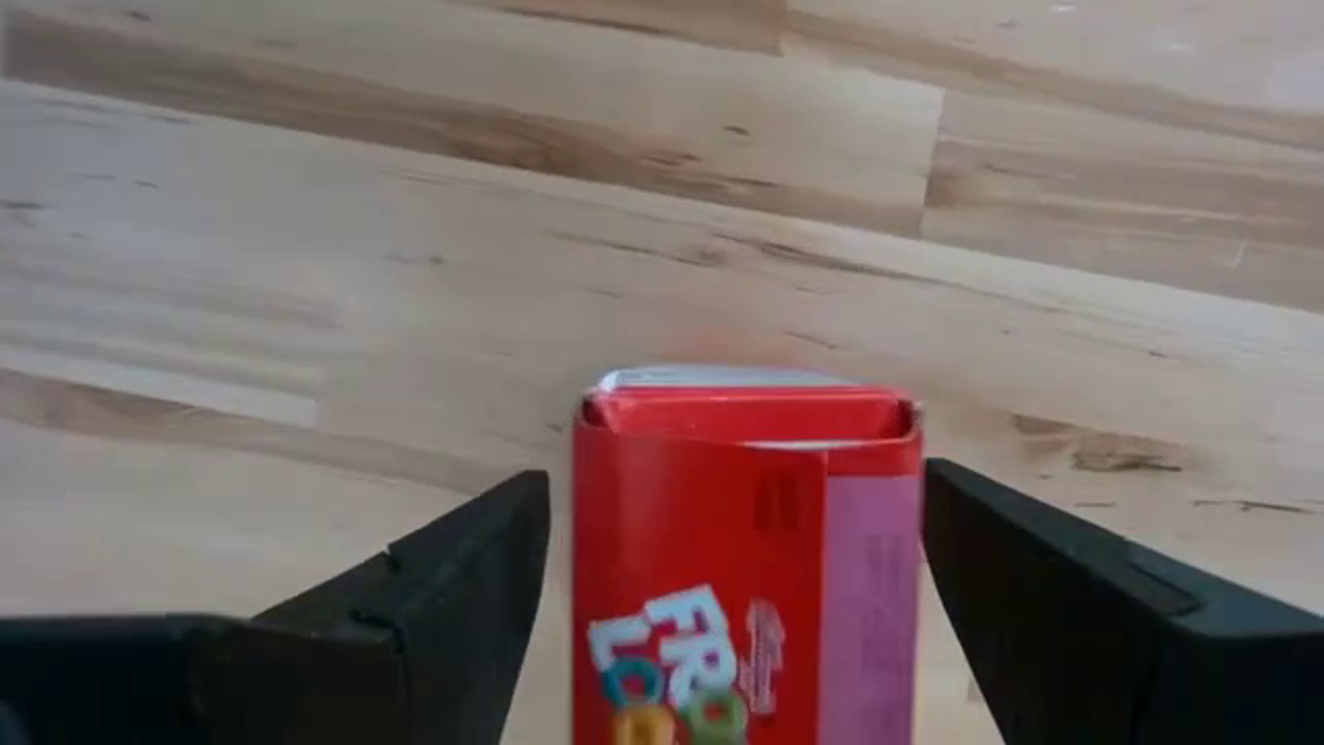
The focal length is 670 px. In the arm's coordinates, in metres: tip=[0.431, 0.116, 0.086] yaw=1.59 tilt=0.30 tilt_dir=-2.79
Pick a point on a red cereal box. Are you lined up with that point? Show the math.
Red cereal box: at (747, 464)
Spot straight below the gripper: (738, 487)
Gap right in the image ≈ 0.001 m
Gap up in the image ≈ 0.009 m
Image right, in the arm's axes = (cos(yaw), sin(yaw)) = (cos(1.59), sin(1.59)) = (-0.019, 1.000)
Image up, in the arm's axes = (-sin(yaw), cos(yaw)) = (-1.000, -0.019)
Move = gap right × image right + gap up × image up = 0.001 × (-0.019, 1.000) + 0.009 × (-1.000, -0.019) = (-0.009, 0.001) m
New position = tip + move = (0.431, 0.116) + (-0.009, 0.001) = (0.422, 0.117) m
Length of the move = √((-0.009)² + 0.001²) = 0.009 m
Lined up (within 0.02 m)? 0.009 < 0.02, so yes
